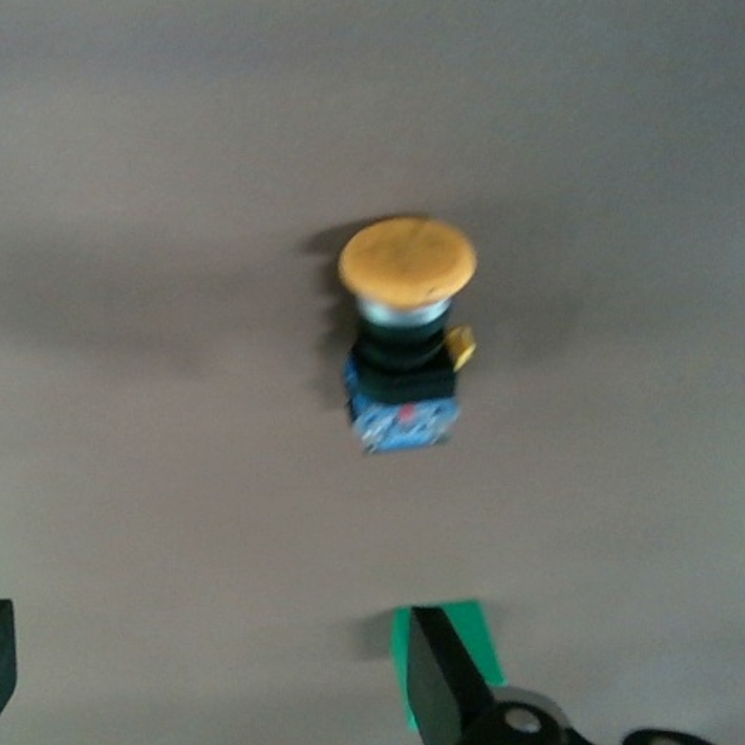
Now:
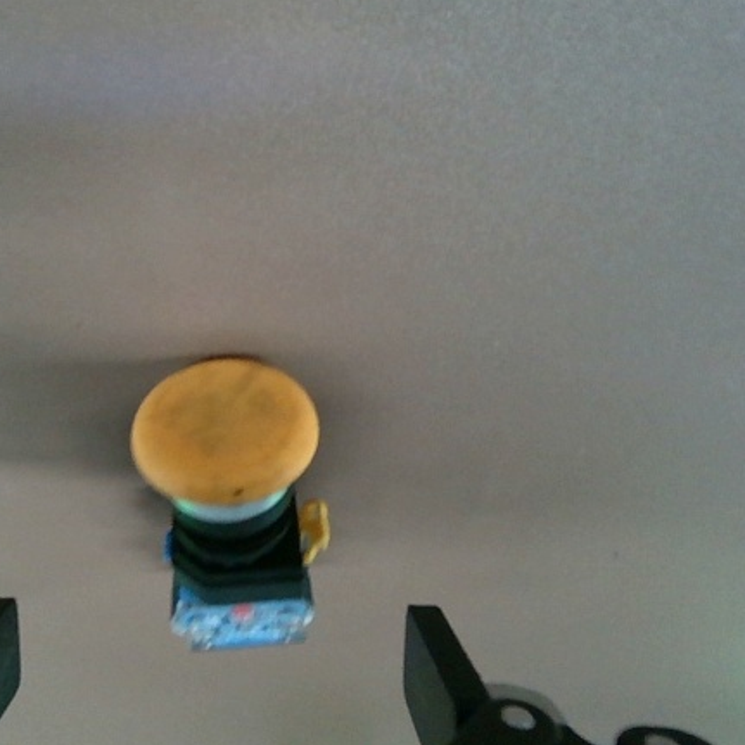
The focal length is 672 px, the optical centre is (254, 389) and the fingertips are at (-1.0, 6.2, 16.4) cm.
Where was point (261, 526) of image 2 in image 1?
[428, 334]
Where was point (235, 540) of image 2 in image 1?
[410, 345]
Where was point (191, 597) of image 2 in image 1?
[369, 402]
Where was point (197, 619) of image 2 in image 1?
[372, 422]
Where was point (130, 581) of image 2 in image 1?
[305, 418]
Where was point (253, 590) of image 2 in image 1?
[418, 390]
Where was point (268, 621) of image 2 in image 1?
[424, 422]
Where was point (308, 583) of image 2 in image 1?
[456, 388]
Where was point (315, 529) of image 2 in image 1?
[461, 346]
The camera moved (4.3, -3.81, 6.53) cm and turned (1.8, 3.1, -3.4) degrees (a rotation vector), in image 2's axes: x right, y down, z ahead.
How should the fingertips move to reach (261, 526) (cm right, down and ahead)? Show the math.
Match in image 1: (428, 334)
Lens distortion: small
Without the rotation = (428, 334) rotated by (-1.8, -3.1, 3.4) degrees = (392, 365)
Shift in y = 365 - 526 = -161 px
Pixels from centre = 365 - 389 = -24 px
Depth = (focal length · move down - pixels from centre · move ahead) / shift = (672 · (-3.81) - (-24) · 6.53) / (-161) = (-2560.32 - (-156.72)) / (-161) = -2403.6 / (-161) = 14.9 cm
Right of the camera = (x - centre x) · depth / focal length = (261 - 254) · 14.9 / 672 = 0.2 cm
Down from the camera = (y - centre y) · depth / focal length = (526 - 389) · 14.9 / 672 = 3.0 cm
Offset = (right, down, depth) - fingertips = (0.2, 3.0, 14.9) - (-1.0, 6.2, 16.4) = (1.2, -3.2, -1.5) cm
Between the fingers? no
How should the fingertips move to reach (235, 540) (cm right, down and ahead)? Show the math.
Match in image 1: (410, 345)
Lens distortion: small
Without the rotation = (410, 345) rotated by (-1.8, -3.1, 3.4) degrees = (374, 375)
Shift in y = 375 - 540 = -165 px
Pixels from centre = 375 - 389 = -14 px
Depth = (focal length · move down - pixels from centre · move ahead) / shift = (672 · (-3.81) - (-14) · 6.53) / (-165) = (-2560.32 - (-91.42)) / (-165) = -2468.9 / (-165) = 15.0 cm
Right of the camera = (x - centre x) · depth / focal length = (235 - 254) · 15.0 / 672 = -0.4 cm
Down from the camera = (y - centre y) · depth / focal length = (540 - 389) · 15.0 / 672 = 3.4 cm
Offset = (right, down, depth) - fingertips = (-0.4, 3.4, 15.0) - (-1.0, 6.2, 16.4) = (0.6, -2.8, -1.4) cm
Between the fingers? no
